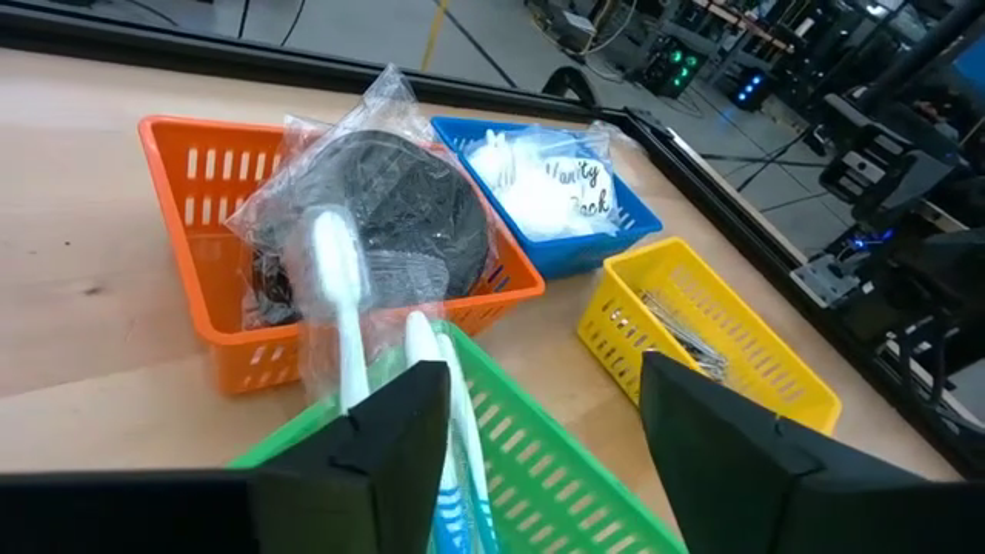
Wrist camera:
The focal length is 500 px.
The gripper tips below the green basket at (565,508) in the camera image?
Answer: no
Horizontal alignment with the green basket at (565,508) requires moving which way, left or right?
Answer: right
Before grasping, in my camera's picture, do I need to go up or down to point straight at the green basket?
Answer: down
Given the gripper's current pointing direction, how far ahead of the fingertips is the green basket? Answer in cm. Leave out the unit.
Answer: 4.6
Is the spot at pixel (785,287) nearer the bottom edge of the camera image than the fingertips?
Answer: no
